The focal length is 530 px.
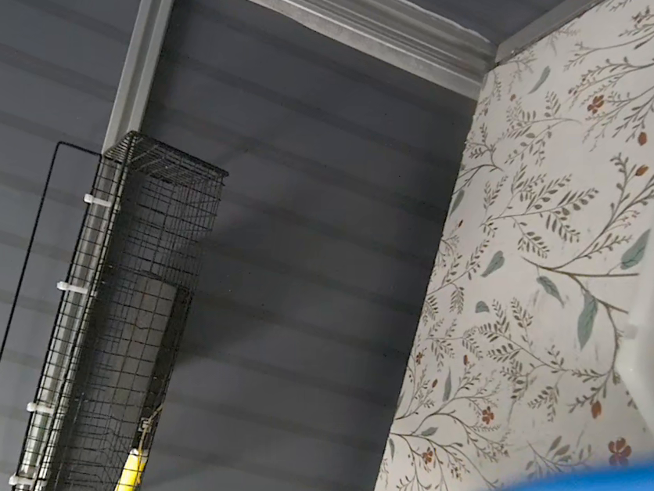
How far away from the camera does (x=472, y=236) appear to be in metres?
0.57

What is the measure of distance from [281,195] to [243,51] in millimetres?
156

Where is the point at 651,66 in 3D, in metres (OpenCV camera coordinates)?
(0.226, -0.114, 0.420)

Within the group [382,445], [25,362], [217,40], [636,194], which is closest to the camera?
[636,194]

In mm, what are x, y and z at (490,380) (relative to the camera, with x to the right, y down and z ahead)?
(139, 112, 464)

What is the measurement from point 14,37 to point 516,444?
600 millimetres

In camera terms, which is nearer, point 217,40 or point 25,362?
point 25,362

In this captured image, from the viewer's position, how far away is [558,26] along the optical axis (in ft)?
1.88

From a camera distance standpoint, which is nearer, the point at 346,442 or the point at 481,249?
the point at 481,249

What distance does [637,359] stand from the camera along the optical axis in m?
0.26

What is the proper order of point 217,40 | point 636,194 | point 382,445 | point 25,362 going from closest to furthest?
1. point 636,194
2. point 25,362
3. point 217,40
4. point 382,445

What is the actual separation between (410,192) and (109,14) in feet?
1.27

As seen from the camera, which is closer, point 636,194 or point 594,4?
point 636,194

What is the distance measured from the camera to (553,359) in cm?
40.7

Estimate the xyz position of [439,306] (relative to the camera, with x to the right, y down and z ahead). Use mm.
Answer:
(117, 65, 584)

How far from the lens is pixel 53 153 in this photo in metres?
0.55

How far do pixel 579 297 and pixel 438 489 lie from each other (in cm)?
20.7

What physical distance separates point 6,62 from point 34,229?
166 millimetres

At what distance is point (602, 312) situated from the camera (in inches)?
15.05

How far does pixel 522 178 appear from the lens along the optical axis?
518 millimetres

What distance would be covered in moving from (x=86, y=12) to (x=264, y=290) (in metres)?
0.34

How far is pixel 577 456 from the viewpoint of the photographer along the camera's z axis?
0.36 metres

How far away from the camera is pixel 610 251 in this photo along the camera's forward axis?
1.300 ft
